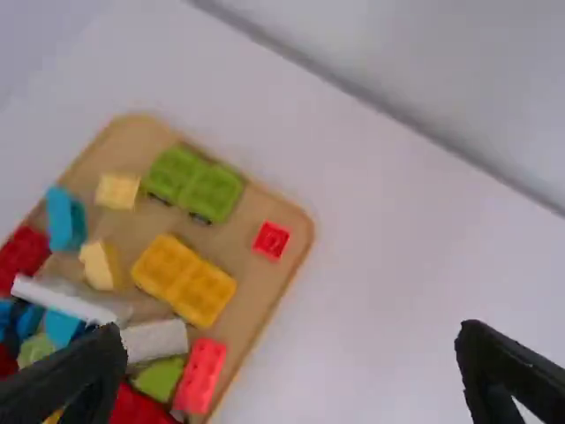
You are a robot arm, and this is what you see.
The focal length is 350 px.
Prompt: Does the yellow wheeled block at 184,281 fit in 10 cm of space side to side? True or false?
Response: true

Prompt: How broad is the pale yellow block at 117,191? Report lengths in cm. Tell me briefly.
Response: Just about 4.4 cm.

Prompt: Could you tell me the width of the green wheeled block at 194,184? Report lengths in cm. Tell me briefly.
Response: Something like 10.3 cm.

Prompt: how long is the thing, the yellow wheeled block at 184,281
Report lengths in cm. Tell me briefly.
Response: It's 9.9 cm long.

